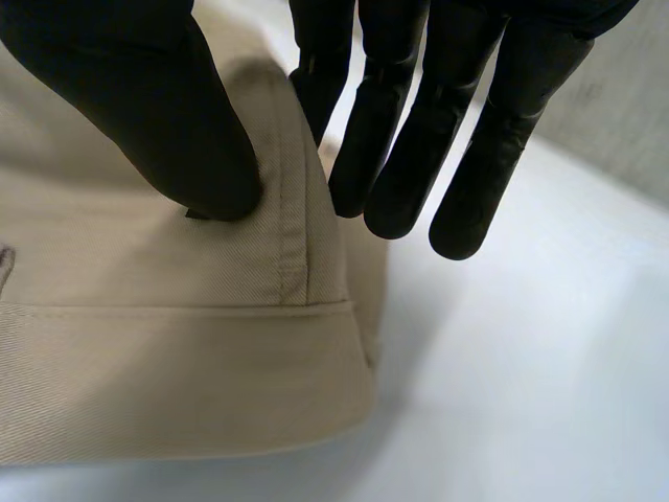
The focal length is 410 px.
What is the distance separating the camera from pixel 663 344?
0.24 m

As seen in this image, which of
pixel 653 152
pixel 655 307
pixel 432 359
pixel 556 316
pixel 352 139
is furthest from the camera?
pixel 653 152

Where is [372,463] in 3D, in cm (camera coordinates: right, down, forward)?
(1.3, 6.9, 13.2)

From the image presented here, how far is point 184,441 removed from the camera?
10.4 centimetres

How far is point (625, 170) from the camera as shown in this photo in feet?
1.66

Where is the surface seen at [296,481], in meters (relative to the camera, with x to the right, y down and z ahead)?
(-0.010, 0.069, 0.120)

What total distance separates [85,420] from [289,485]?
0.06 metres

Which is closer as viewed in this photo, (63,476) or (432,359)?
(63,476)

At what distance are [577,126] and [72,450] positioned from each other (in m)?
0.60

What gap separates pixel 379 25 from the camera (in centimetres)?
11.6

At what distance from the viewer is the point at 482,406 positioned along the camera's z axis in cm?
16.4

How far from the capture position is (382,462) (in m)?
0.13

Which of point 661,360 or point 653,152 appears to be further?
point 653,152

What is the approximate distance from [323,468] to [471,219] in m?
0.09

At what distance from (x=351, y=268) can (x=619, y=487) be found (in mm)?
137

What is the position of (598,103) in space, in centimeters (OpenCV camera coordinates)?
(32.6, -17.6, 49.6)

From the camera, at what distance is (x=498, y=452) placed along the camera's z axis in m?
0.15

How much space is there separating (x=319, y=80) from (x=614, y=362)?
8.13 inches

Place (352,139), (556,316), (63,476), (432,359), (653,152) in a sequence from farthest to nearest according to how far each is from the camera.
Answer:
(653,152) > (556,316) > (432,359) > (352,139) > (63,476)

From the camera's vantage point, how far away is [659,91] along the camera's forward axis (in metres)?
0.46

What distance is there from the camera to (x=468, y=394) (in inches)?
6.52

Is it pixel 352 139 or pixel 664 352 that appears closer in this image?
pixel 352 139

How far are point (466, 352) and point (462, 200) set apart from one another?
3.76 inches
